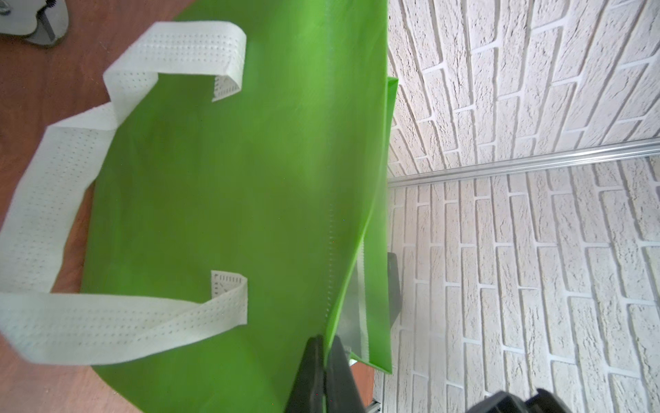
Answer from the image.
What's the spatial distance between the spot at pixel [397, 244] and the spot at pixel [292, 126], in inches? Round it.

around 33 in

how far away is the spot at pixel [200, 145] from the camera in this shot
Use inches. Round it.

around 5 in

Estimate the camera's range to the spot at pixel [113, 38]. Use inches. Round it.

around 9 in

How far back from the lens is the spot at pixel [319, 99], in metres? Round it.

around 0.10 m

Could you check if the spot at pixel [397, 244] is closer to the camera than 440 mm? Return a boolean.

false

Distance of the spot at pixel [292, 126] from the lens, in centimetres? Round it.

around 10 cm

